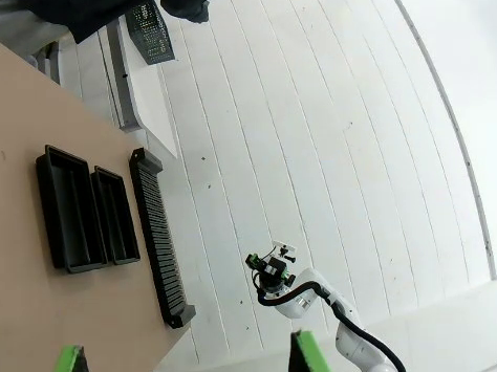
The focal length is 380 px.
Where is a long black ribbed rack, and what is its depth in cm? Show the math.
Pixel: (144, 165)
Edges: (140, 149), (181, 326)
Size in pixels = sqrt((181 - 140)**2 + (326 - 149)**2) = 182 px
Physical size ~ 46.8 cm
Depth = focal length * physical size / size in pixels = 380 * 46.8 / 182 = 97.7 cm
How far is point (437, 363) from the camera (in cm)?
178.5
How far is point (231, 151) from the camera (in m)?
2.147
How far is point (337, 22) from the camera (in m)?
2.074
